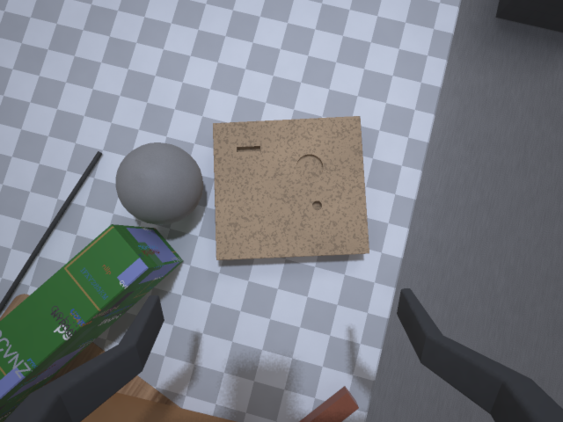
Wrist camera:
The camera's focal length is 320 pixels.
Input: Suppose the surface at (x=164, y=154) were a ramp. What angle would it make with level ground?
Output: 42 degrees
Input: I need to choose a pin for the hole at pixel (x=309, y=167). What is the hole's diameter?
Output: 2.2 cm
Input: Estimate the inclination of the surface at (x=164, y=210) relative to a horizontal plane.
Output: 52 degrees
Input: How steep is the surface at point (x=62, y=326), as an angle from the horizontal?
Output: 0 degrees
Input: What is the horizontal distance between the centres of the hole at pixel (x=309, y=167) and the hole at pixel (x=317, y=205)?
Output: 3.1 cm
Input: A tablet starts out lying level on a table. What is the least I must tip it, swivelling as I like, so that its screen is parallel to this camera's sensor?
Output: 5 degrees
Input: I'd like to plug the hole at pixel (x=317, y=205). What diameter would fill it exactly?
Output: 0.8 cm
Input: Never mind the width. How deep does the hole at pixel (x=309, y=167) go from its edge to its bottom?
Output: 0.3 cm
